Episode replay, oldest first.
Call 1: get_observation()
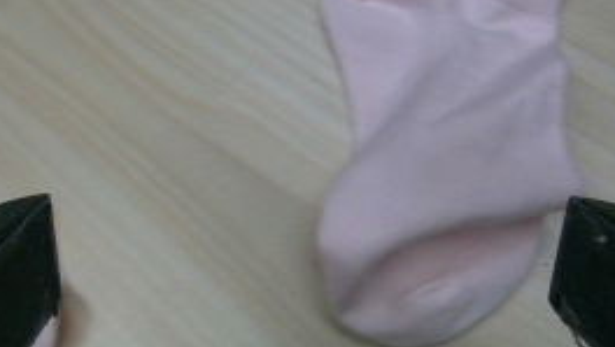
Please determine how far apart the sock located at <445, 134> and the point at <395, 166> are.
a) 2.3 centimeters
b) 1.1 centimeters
a)
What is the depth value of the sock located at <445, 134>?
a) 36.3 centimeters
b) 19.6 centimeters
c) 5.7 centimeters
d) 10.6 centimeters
b)
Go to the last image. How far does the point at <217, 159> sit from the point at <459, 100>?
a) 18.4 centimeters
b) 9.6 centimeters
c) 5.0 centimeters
b)
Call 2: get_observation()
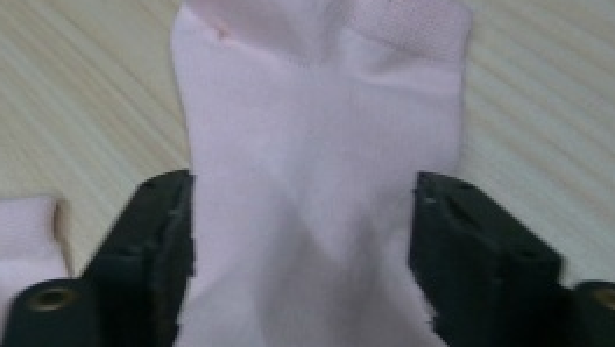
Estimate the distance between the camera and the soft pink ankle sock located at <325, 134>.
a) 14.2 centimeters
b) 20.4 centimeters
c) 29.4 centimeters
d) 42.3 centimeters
a)
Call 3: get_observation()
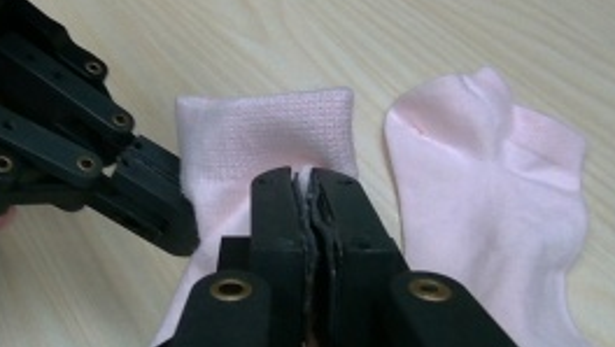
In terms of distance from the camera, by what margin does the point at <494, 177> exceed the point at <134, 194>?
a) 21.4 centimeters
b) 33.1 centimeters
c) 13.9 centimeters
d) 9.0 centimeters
d)
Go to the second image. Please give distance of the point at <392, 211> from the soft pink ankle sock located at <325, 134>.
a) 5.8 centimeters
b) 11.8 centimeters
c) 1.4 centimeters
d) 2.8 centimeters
d)
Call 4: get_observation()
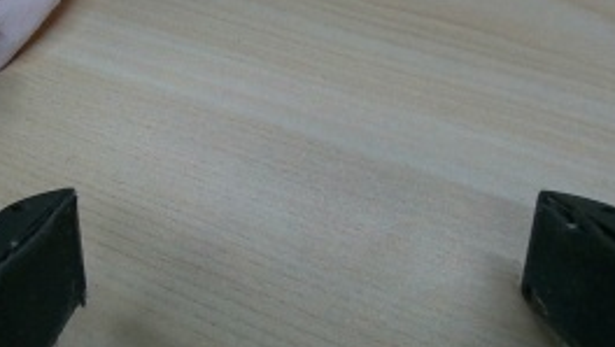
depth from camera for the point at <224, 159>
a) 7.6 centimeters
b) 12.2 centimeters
b)
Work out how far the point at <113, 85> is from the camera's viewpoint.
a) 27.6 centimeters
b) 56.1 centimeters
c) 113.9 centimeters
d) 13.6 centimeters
d)
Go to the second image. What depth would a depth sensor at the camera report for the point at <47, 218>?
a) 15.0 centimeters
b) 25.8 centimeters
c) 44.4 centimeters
a)
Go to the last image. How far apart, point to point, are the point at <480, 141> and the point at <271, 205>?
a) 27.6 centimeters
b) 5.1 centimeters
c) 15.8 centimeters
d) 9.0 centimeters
b)
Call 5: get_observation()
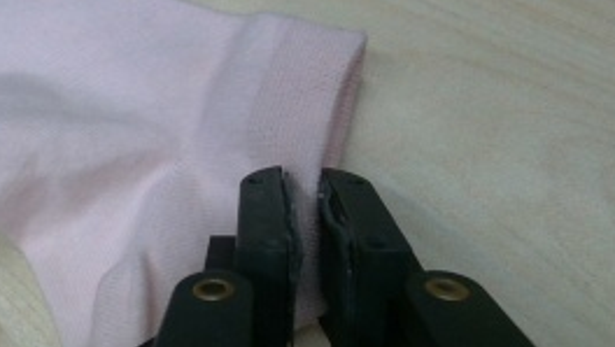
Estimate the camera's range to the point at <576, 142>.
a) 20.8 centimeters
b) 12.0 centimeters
b)
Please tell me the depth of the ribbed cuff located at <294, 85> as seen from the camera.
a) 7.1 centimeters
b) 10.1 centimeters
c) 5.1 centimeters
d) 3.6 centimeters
b)
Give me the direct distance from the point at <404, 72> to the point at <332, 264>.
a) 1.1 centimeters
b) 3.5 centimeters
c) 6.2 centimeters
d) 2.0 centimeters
c)
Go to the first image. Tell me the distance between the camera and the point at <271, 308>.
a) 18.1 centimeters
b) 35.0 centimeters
a)
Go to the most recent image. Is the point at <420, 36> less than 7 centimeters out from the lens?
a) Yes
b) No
b)
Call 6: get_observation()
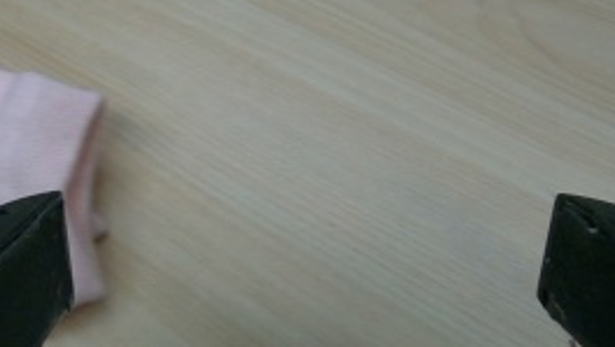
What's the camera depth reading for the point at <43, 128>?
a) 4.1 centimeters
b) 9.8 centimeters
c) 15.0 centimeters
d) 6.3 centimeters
c)
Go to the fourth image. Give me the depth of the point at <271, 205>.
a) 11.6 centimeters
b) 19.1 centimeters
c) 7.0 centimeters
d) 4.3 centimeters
a)
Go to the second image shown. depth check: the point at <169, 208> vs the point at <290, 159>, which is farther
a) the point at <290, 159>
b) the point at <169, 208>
a)
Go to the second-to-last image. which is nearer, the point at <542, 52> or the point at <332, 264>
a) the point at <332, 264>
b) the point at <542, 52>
a)
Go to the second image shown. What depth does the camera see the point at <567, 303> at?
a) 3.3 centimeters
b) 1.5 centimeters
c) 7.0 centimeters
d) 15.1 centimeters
c)
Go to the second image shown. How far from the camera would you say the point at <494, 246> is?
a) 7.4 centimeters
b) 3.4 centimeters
a)
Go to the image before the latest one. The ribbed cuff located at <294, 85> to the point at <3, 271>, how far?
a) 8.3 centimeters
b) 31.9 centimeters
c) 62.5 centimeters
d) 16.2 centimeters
a)
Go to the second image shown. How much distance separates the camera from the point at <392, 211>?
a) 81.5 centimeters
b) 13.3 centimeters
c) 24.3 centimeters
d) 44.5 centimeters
b)
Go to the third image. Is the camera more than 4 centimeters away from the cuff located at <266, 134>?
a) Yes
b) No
a)
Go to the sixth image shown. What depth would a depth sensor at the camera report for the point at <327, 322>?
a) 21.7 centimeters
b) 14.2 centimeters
b)
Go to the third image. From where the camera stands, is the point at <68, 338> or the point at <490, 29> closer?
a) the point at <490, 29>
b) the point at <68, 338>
b)
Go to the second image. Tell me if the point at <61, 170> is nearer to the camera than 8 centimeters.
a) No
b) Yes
a)
